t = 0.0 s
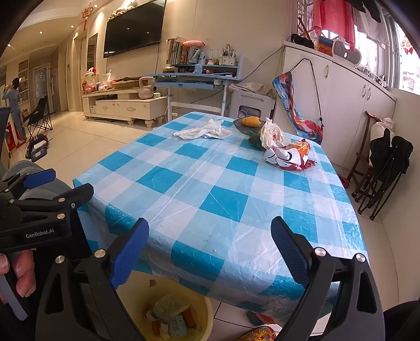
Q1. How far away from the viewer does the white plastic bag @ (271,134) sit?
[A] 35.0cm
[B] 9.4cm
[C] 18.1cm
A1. [A]

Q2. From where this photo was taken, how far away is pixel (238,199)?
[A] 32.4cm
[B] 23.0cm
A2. [B]

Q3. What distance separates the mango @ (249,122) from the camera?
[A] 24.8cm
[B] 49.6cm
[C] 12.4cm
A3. [B]

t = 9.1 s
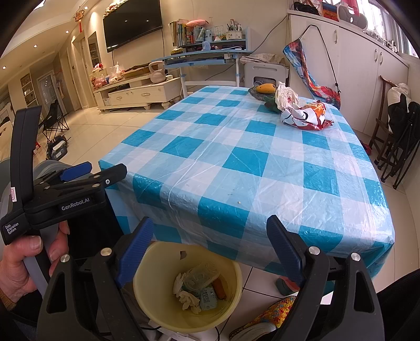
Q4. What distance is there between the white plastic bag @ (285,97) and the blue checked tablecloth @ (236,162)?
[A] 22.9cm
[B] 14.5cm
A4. [A]

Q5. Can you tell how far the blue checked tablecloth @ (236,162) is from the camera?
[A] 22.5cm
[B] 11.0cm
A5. [A]

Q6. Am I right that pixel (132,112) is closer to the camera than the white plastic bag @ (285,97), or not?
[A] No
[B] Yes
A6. [A]

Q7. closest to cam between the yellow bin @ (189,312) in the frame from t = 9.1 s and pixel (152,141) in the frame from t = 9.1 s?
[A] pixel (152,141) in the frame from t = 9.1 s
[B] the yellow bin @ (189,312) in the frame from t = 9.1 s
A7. [A]

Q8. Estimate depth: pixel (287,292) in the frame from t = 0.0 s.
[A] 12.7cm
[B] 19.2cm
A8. [A]

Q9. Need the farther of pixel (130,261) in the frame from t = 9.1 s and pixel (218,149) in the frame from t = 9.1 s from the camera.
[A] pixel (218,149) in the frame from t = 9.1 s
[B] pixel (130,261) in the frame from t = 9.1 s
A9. [A]

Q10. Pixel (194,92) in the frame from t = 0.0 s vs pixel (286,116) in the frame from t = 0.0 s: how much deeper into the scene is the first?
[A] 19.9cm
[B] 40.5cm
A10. [B]

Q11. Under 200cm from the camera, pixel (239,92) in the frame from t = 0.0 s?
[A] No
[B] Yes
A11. [B]

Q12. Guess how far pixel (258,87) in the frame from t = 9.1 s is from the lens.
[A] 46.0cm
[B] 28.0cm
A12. [A]

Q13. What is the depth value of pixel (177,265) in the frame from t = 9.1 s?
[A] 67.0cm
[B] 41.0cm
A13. [B]

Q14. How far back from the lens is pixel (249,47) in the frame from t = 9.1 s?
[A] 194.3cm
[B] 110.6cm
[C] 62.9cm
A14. [B]

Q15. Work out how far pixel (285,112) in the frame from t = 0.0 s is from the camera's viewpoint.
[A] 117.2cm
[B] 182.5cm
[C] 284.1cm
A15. [A]

